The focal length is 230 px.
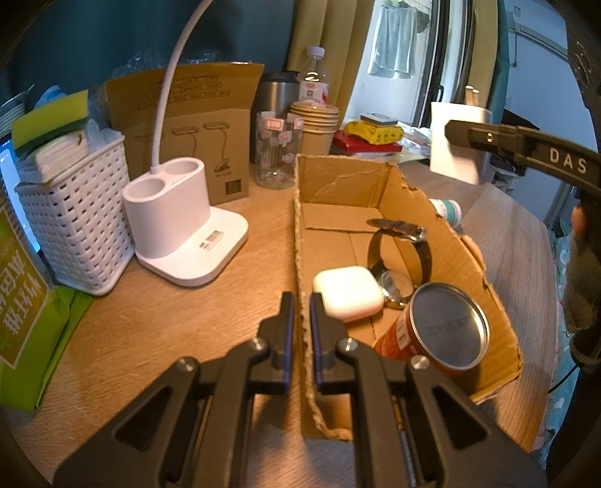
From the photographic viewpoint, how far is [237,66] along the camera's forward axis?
0.552ft

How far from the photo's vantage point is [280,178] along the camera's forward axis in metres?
0.306

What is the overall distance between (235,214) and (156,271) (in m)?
0.105

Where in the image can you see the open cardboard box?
(338, 180)

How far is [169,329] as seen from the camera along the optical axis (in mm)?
144

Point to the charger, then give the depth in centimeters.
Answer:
[456, 150], 12.6 centimeters

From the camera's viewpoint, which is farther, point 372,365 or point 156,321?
point 156,321

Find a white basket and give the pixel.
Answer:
(79, 225)

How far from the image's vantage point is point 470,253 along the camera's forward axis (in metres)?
0.135

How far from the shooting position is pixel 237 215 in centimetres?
24.2

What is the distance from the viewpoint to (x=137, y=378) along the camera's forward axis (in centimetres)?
10.8

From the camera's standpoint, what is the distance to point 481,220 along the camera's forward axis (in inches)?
12.90

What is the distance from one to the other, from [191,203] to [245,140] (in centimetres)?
10.7

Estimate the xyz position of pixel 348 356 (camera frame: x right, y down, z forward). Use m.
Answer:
(0.018, 0.041, 0.074)

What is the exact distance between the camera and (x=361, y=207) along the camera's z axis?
295 millimetres

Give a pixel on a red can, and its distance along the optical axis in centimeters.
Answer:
(443, 330), 9.3 centimeters

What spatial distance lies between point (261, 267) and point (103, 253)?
0.147 m

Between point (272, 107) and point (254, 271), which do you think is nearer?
point (254, 271)

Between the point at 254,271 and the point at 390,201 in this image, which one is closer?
the point at 254,271

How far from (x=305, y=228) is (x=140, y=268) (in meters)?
0.177

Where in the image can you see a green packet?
(26,319)

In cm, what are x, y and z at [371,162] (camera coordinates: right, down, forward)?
(8.9, -9.8, 26.0)

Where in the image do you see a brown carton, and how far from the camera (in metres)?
[203,143], 0.221 metres
